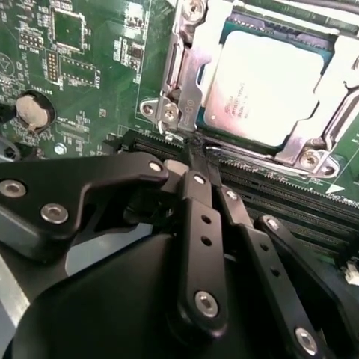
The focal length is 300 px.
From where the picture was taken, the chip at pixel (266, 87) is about 122 mm away.
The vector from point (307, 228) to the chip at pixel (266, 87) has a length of 87 mm.
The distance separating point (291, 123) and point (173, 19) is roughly 67 mm.
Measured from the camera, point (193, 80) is 129 mm away.
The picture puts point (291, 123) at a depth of 129 mm.
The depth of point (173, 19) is 122 mm.
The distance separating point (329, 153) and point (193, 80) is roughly 70 mm.
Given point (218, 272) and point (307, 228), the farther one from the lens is point (307, 228).
